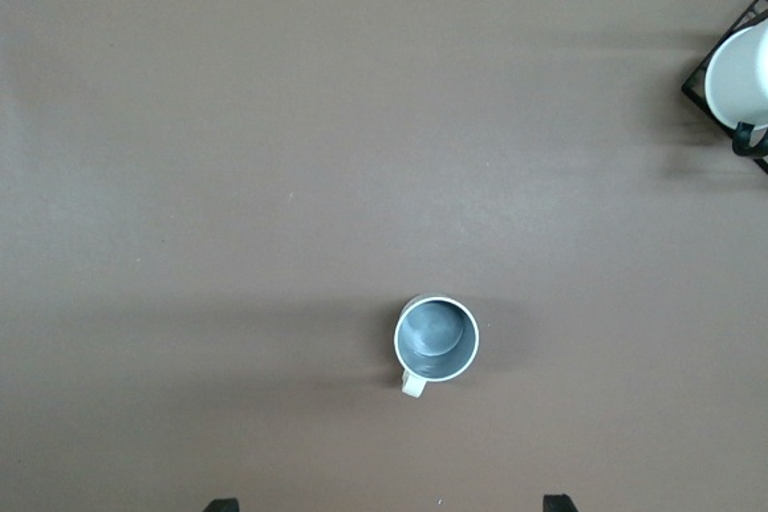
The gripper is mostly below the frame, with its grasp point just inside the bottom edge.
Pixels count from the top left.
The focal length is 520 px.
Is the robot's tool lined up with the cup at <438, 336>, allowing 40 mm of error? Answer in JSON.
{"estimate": true}
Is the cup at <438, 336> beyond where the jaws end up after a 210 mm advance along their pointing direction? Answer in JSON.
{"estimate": true}
